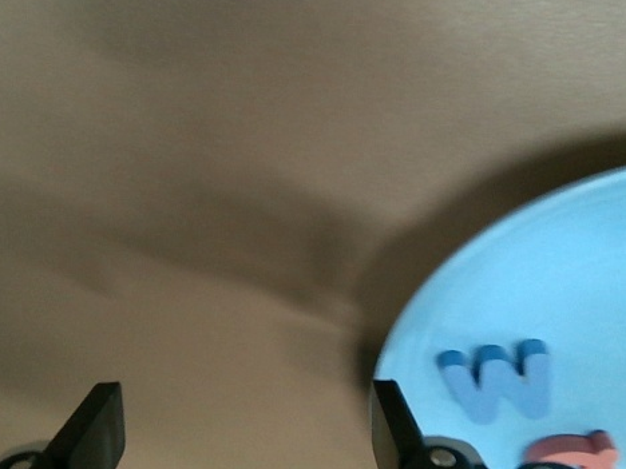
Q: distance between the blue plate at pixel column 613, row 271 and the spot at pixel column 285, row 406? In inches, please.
Around 5.5in

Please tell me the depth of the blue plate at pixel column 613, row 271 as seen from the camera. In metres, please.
Around 0.180m

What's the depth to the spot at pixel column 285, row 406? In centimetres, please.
Around 23.1cm

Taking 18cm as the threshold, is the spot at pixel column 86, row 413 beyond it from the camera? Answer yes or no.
No

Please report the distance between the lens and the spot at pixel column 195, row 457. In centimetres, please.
Around 25.4cm

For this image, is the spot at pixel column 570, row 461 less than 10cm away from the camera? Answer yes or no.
No

